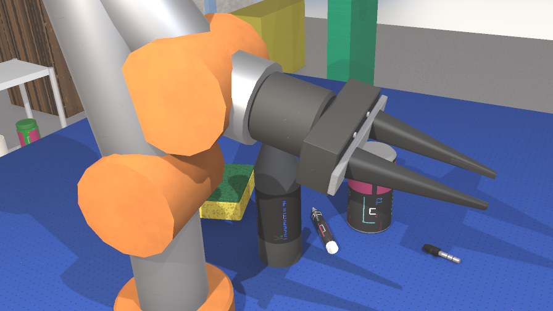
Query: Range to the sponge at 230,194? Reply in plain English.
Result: It's roughly 81 cm from the lens.
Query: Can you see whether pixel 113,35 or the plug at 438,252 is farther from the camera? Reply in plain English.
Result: That would be the plug at 438,252.
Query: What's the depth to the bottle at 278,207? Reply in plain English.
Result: It's about 67 cm away.
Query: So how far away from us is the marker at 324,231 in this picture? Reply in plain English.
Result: The depth is 75 cm.
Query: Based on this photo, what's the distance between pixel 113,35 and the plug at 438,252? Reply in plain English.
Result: About 50 cm, straight-line.
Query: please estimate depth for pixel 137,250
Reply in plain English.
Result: It's roughly 52 cm from the lens.
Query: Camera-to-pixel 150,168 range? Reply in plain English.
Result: About 48 cm.
